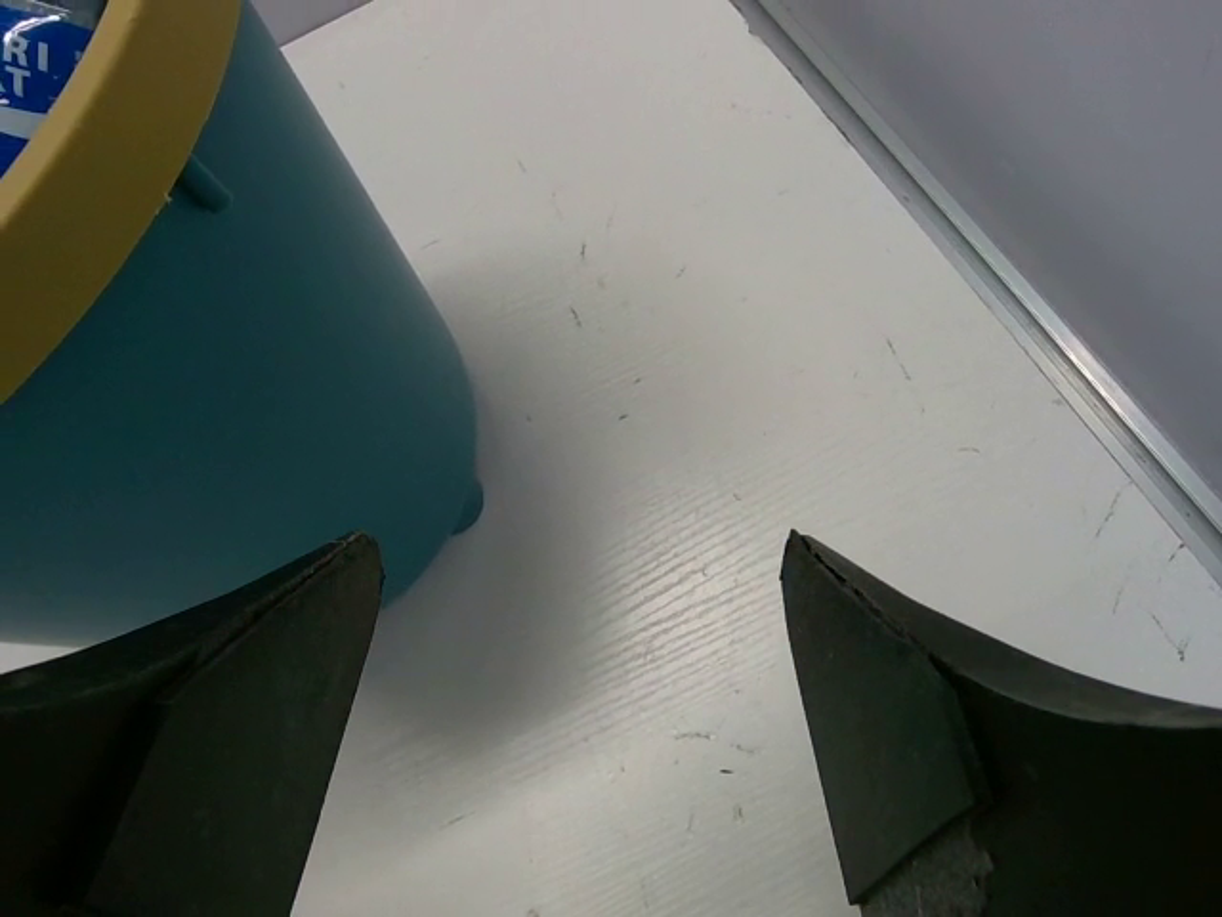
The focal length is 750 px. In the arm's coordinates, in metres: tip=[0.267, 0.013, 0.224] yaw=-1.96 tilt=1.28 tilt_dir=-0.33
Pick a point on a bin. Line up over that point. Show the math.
Bin: at (235, 390)
Going straight down, the gripper lands at: (691, 676)
Error right in the image ≈ -0.096 m
Error up in the image ≈ 0.050 m
Image right, in the arm's axes = (cos(yaw), sin(yaw)) = (cos(-1.96), sin(-1.96)) = (-0.379, -0.925)
Image up, in the arm's axes = (-sin(yaw), cos(yaw)) = (0.925, -0.379)
Move = error right × image right + error up × image up = -0.096 × (-0.379, -0.925) + 0.050 × (0.925, -0.379) = (0.083, 0.070) m
New position = tip + move = (0.267, 0.013) + (0.083, 0.070) = (0.350, 0.083) m
Length of the move = √(0.083² + 0.070²) = 0.109 m
Lined up already (within 0.02 m)? 0.109 ≥ 0.02, so no
